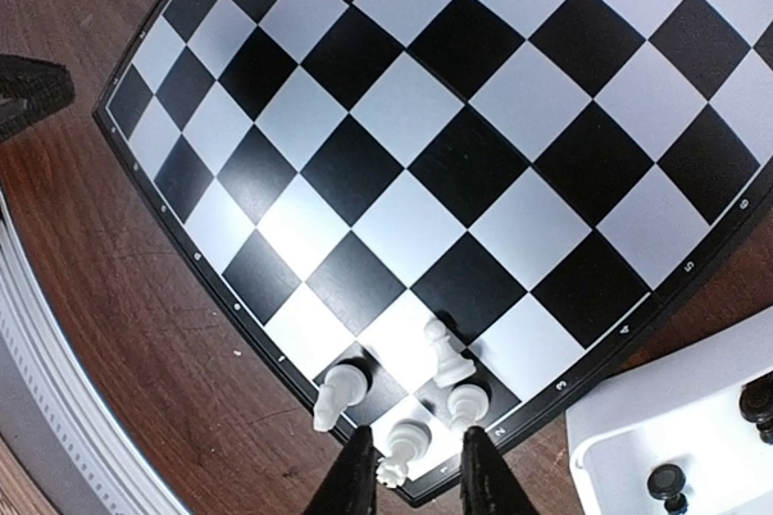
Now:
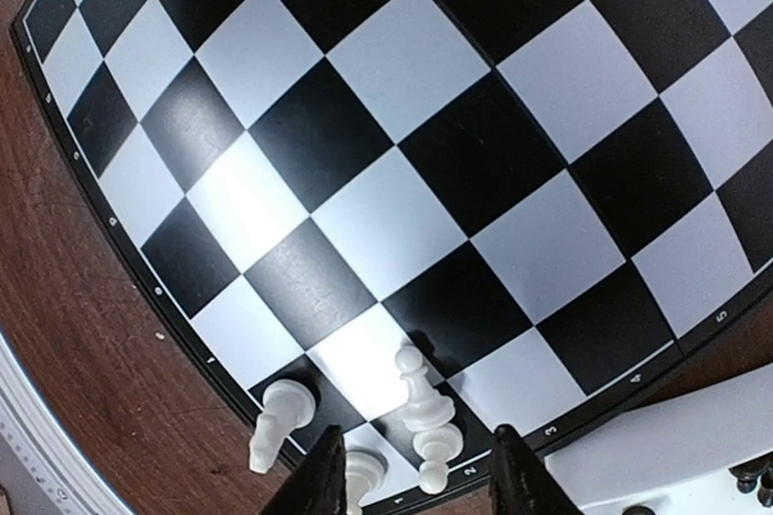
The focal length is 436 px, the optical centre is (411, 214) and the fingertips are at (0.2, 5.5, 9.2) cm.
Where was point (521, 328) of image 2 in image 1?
[518, 295]
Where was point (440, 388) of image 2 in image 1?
[463, 354]
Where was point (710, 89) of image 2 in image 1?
[635, 84]
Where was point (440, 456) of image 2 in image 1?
[469, 412]
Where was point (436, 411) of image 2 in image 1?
[458, 367]
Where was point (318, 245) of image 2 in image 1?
[359, 251]
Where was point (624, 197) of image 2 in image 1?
[580, 181]
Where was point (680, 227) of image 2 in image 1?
[631, 197]
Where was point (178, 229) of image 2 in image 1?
[251, 255]
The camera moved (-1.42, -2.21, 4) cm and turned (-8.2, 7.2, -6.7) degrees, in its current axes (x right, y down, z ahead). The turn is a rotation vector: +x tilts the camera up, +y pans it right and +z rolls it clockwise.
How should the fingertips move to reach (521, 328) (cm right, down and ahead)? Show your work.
In image 1: (518, 295)
Lens distortion: small
With the camera's turn undone = (518, 295) rotated by (8.2, -7.2, 6.7) degrees = (454, 239)
Disparity in y = 239 - 328 = -89 px
Pixels from centre = 239 - 214 = 25 px
Depth = (focal length * move down - pixels from centre * move ahead) / disparity = (436 * (-2.21) - 25 * 4) / (-89) = (-963.56 - 100) / (-89) = -1063.56 / (-89) = 12.0 cm
Right of the camera: about 3.1 cm
Down from the camera: about 3.3 cm
Offset = (right, down, depth) - fingertips = (3.1, 3.3, 12.0) - (0.2, 5.5, 9.2) = (2.9, -2.2, 2.8) cm
Would the fingertips close on that exact spot? no
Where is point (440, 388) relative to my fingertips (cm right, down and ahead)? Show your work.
In image 1: (463, 354)
Lens distortion: small
With the camera's turn undone = (463, 354) rotated by (8.2, -7.2, 6.7) degrees = (395, 289)
Disparity in y = 289 - 388 = -99 px
Pixels from centre = 289 - 214 = 75 px
Depth = (focal length * move down - pixels from centre * move ahead) / disparity = (436 * (-2.21) - 75 * 4) / (-99) = (-963.56 - 300) / (-99) = -1263.56 / (-99) = 12.8 cm
Right of the camera: about 0.9 cm
Down from the camera: about 5.4 cm
Offset = (right, down, depth) - fingertips = (0.9, 5.4, 12.8) - (0.2, 5.5, 9.2) = (0.7, -0.1, 3.6) cm
Would the fingertips close on that exact spot? no
